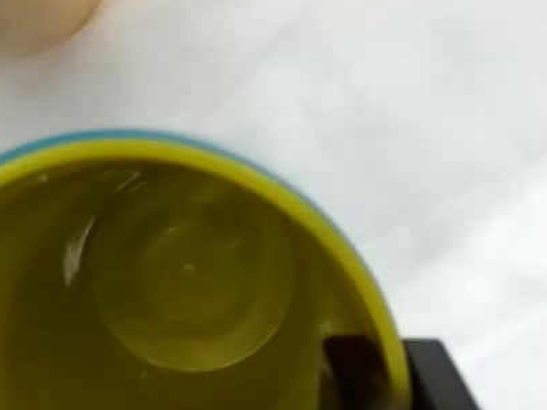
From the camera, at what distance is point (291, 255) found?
0.810ft

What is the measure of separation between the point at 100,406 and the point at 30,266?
0.123ft

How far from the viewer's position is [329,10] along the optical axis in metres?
0.338

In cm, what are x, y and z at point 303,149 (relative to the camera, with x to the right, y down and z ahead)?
(1.0, -1.9, 34.3)

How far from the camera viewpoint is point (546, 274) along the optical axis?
34.7 cm

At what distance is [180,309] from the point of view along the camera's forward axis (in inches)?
9.87

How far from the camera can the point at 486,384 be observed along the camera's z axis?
35.1 centimetres

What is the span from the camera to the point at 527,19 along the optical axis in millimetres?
337

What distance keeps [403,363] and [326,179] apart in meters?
0.195

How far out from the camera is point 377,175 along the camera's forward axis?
34.4cm

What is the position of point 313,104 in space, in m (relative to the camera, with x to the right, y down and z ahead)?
(0.013, -0.033, 0.342)

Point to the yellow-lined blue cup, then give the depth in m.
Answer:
[48, 356], 0.223 m

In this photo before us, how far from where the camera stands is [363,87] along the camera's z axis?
341mm

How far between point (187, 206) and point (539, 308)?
0.509 feet

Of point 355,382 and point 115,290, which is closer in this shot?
point 355,382

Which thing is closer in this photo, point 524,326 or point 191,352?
point 191,352

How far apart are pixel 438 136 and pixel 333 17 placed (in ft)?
0.174

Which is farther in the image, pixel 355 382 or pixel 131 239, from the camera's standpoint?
pixel 131 239
